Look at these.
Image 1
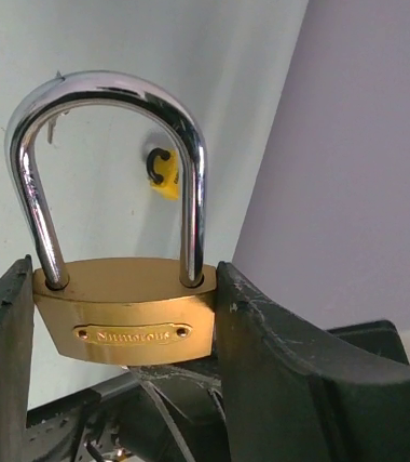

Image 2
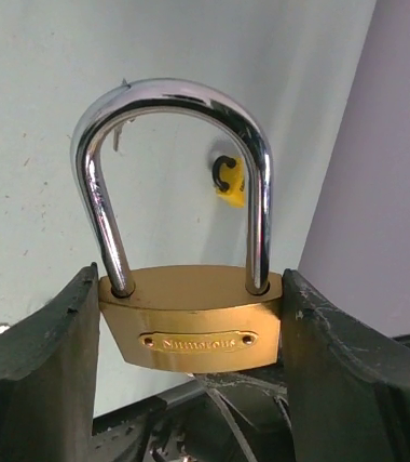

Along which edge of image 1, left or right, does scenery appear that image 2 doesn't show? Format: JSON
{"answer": "right"}
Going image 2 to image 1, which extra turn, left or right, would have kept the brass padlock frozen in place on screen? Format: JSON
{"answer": "left"}
